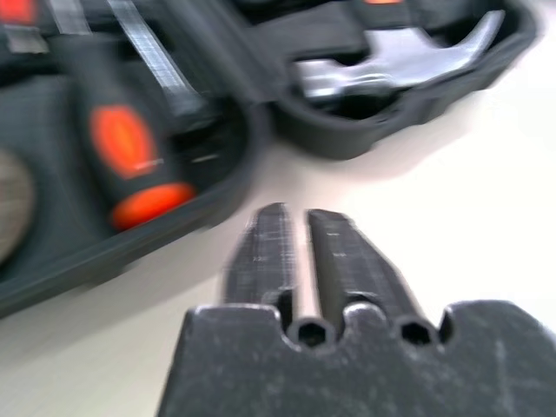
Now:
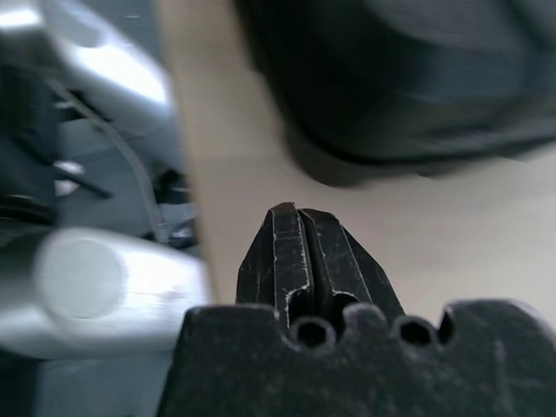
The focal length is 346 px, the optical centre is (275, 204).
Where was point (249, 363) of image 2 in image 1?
on the gripper
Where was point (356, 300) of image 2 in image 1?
on the gripper
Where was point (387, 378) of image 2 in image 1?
on the gripper
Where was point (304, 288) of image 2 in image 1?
on the gripper
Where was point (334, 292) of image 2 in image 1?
on the gripper
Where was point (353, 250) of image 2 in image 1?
on the gripper
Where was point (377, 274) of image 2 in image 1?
on the gripper
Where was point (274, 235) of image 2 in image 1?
on the gripper
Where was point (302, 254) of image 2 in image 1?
on the gripper
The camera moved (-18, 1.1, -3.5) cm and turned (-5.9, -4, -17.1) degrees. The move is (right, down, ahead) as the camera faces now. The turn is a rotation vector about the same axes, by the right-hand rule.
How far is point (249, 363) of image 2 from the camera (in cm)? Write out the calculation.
Match in image 1: it moves with the camera, so can't triangulate
Depth ≈ 5.2 cm
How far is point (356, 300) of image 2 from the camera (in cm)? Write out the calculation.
Match in image 1: it moves with the camera, so can't triangulate
Depth ≈ 6.3 cm
